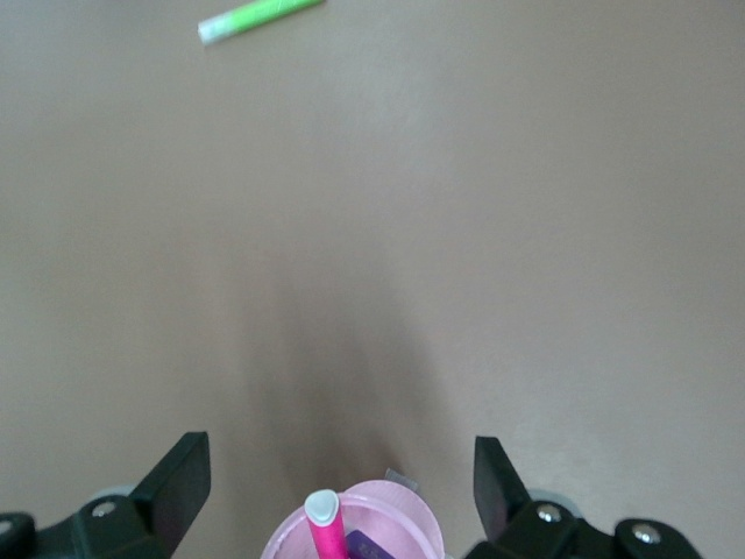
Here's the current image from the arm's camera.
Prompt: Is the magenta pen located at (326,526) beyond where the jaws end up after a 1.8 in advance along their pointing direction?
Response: No.

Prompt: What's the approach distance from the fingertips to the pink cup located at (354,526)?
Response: 5 cm.

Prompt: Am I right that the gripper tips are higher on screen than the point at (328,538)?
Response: Yes.

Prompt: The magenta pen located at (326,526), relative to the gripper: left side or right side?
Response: Left.

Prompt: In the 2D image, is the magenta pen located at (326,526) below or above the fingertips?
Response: Below.

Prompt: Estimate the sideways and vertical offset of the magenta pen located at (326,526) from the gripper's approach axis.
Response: Left: 1 cm, then down: 5 cm.

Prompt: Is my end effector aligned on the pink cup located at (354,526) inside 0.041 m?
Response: No.

